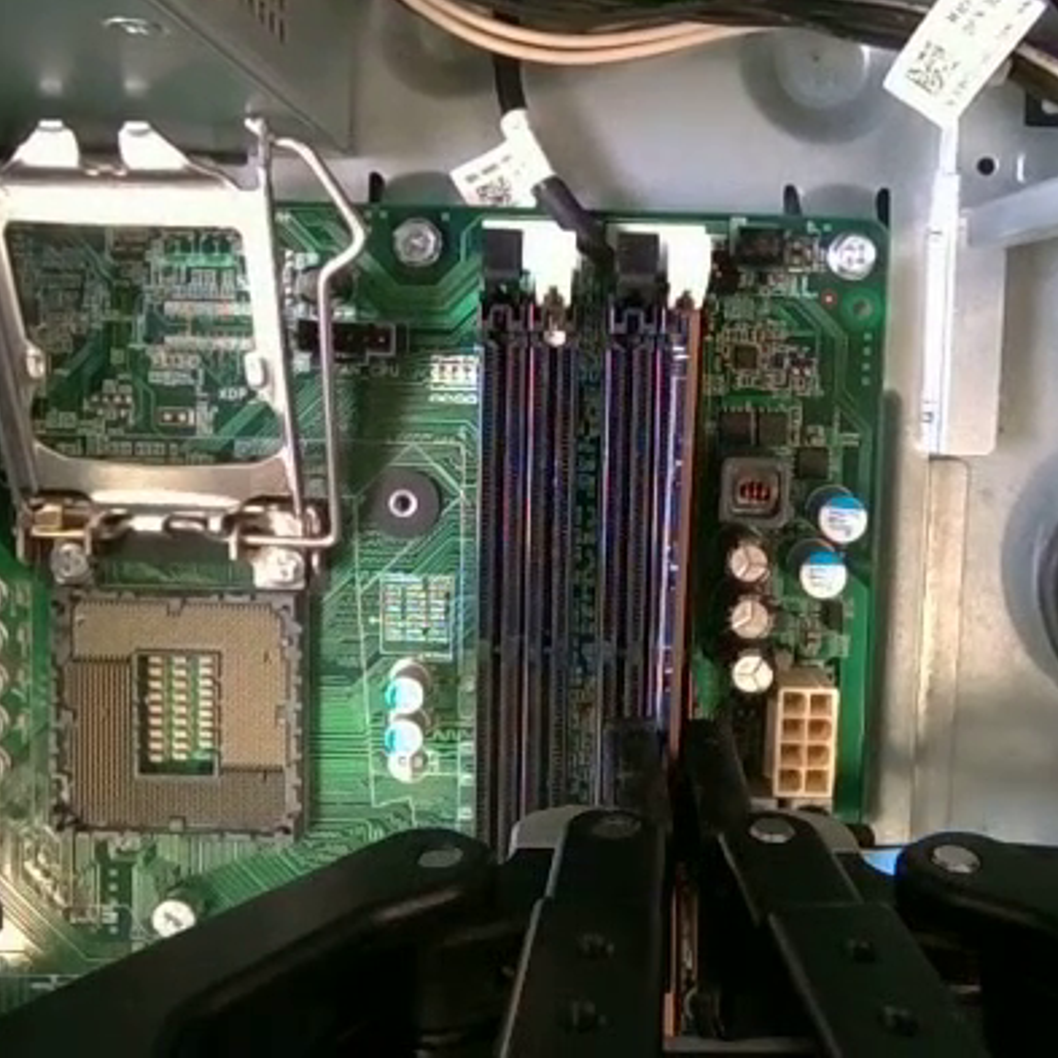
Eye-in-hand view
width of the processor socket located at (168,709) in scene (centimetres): 4.0
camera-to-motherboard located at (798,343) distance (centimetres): 17.9
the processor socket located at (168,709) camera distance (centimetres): 18.1
